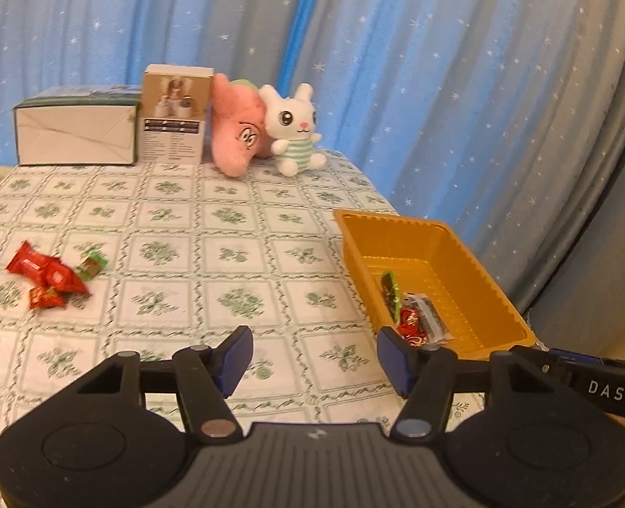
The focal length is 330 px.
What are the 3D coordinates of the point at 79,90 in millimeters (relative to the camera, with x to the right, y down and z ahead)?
(-513, -357, 534)

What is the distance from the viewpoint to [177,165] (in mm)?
609

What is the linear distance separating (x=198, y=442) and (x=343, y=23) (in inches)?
34.42

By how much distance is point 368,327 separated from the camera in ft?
1.323

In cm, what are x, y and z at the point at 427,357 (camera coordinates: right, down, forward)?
(3.6, 3.3, 9.7)

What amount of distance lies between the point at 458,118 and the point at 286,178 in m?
0.574

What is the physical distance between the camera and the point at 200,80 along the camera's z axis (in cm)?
53.4

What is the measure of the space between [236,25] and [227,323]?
2.434 feet

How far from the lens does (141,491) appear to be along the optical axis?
0.040 meters

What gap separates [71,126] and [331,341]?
592 millimetres

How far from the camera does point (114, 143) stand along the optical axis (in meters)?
0.527

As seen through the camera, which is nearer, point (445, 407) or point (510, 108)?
point (445, 407)

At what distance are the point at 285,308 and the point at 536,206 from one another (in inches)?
42.36

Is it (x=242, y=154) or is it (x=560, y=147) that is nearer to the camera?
(x=242, y=154)

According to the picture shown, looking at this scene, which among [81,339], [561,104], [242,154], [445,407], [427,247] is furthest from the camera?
[561,104]

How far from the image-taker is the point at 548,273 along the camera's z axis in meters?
1.122

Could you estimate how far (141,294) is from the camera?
0.350 metres

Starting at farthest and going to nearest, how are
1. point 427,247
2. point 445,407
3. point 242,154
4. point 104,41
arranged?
point 104,41, point 242,154, point 427,247, point 445,407

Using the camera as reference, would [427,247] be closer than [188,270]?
No

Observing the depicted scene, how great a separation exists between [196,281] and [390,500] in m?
0.382

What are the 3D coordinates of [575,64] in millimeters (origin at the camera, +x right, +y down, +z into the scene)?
(900, -648, 734)

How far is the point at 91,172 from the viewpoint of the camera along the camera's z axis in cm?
51.5

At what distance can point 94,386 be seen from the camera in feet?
0.234
